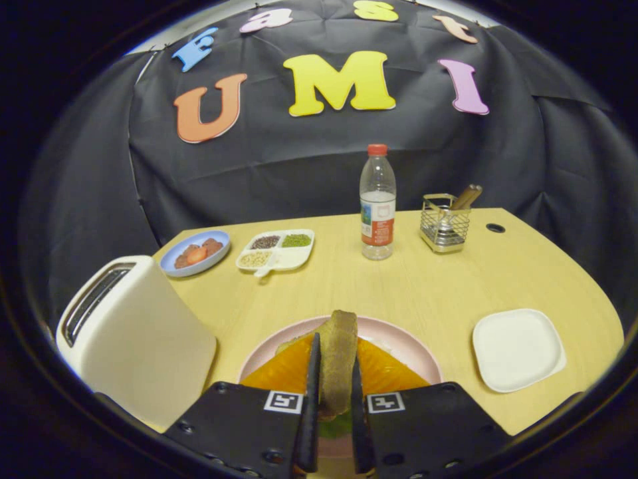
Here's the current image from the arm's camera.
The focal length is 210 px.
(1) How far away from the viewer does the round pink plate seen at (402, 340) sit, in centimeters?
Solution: About 20.4 cm
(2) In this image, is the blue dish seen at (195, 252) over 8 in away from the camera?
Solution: Yes
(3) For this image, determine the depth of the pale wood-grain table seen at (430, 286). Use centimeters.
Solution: About 30.9 cm
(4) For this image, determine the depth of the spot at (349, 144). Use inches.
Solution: About 25.1 in
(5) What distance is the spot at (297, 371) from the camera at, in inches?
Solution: About 3.5 in
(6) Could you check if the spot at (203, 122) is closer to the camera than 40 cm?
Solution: No
